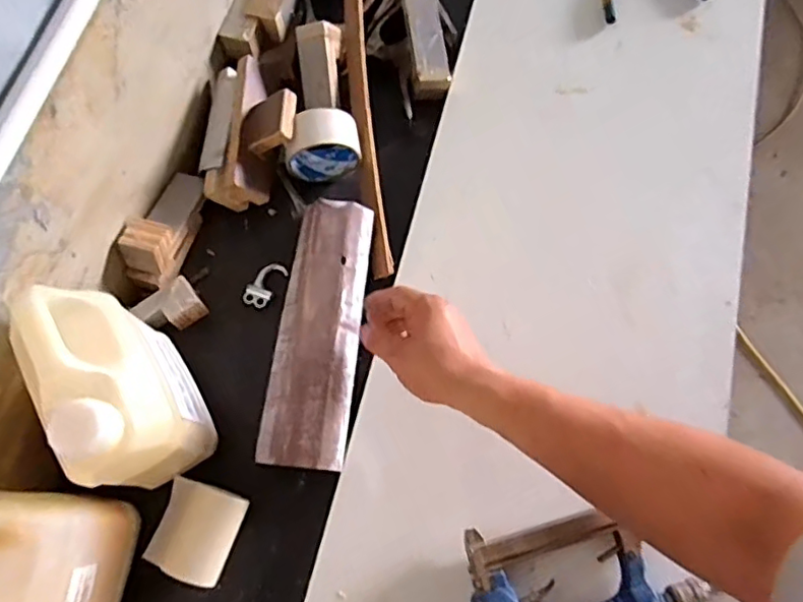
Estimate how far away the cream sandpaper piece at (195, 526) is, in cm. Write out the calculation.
Endpoints: (213, 486), (175, 580)
Physical size: about 9.6 cm
Apparent size = sqrt((213 - 175)^2 + (580 - 486)^2) = 101 px
Focal length: about 600 px
Depth = focal length * physical size / apparent size = 600 * 9.6 / 101 = 57.0 cm
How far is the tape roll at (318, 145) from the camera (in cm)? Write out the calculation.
Endpoints: (285, 147), (360, 147)
Physical size: about 8.5 cm
Apparent size = 360 - 285 = 75 px
Depth = focal length * physical size / apparent size = 600 * 8.5 / 75 = 68.0 cm
